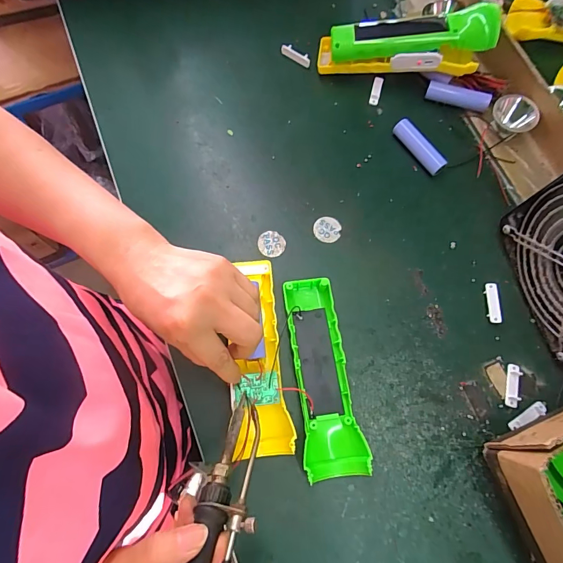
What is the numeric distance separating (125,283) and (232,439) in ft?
0.431

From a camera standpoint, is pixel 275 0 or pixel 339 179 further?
pixel 275 0

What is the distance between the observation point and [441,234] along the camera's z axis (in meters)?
0.373

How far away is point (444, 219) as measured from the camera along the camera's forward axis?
379mm

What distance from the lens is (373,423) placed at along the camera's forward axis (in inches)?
12.62

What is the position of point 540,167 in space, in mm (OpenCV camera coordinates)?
(267, -118, 389)

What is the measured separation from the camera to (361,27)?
40.1cm

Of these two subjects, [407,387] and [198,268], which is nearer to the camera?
[198,268]

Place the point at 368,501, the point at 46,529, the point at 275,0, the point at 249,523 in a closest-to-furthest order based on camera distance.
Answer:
the point at 46,529, the point at 249,523, the point at 368,501, the point at 275,0

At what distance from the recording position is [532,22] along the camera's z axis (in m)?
0.442

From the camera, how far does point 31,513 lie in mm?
172

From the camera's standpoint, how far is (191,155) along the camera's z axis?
39.3 centimetres

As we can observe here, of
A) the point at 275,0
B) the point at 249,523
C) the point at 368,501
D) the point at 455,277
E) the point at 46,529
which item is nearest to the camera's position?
the point at 46,529

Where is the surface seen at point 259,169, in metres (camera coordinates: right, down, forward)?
(-0.023, -0.116, 0.389)

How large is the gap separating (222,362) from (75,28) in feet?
1.406

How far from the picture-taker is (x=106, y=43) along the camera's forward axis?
42.9cm

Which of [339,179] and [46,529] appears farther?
[339,179]

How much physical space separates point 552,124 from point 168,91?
0.403m

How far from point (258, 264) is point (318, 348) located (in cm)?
9.3

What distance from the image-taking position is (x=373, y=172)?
0.394 m

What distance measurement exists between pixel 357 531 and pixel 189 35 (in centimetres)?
53.4

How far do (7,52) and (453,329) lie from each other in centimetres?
82.0

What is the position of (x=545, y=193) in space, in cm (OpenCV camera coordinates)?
(21.4, -7.1, 30.5)
